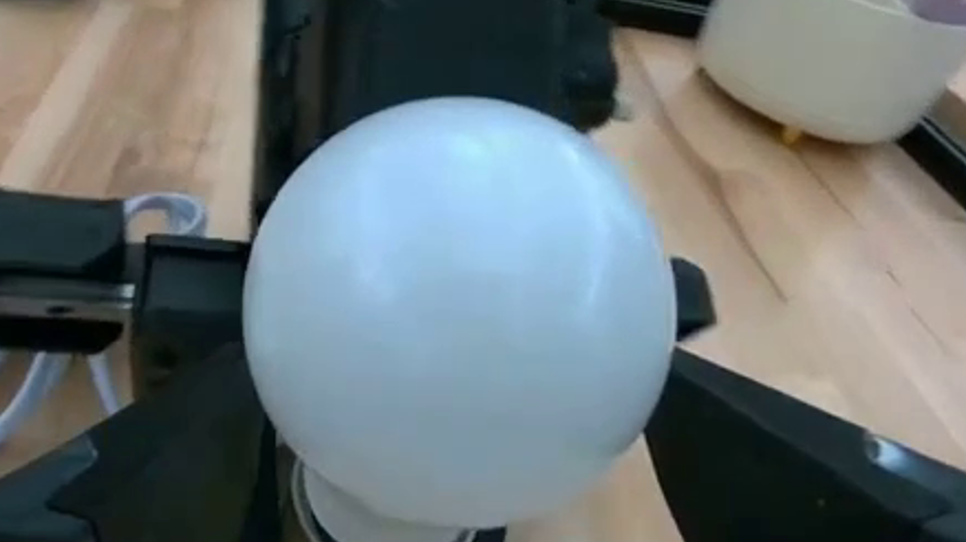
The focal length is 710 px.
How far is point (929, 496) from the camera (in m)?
0.061
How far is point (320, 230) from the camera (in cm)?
8.8
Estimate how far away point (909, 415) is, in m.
0.277
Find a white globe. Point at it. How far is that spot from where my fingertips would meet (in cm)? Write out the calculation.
Where the fingertips would meet: at (451, 359), depth ~ 10.9 cm
White globe: at (462, 287), depth ~ 8.1 cm
Ahead = object depth - fingertip depth = 8.1 - 10.9 = -2.8 cm
Right of the fingertips ~ -0.2 cm
Down from the fingertips ~ -1.3 cm
Distance = sqrt(ahead**2 + right**2 + down**2) = sqrt((-2.8)**2 + (-0.2)**2 + (-1.3)**2) = 3.1 cm
